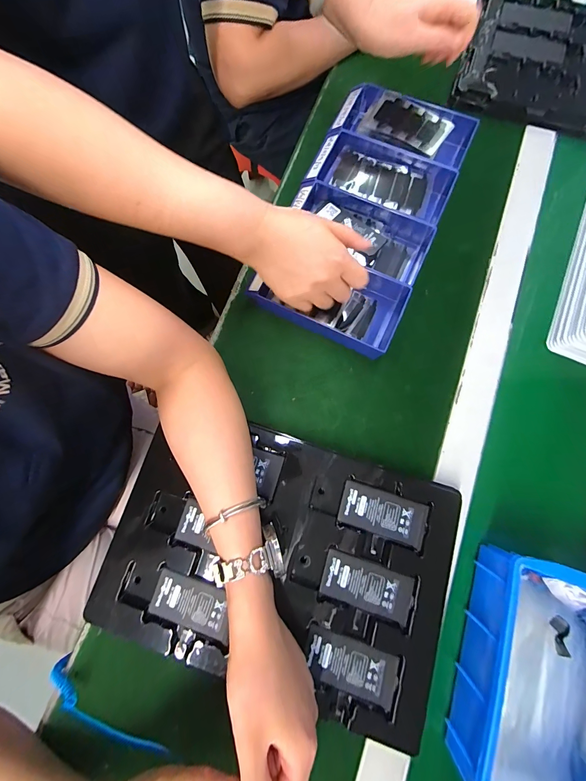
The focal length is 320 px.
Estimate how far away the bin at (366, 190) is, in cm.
41.4
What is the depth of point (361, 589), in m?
0.31
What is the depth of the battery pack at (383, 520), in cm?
32.9
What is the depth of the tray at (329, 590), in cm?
33.1
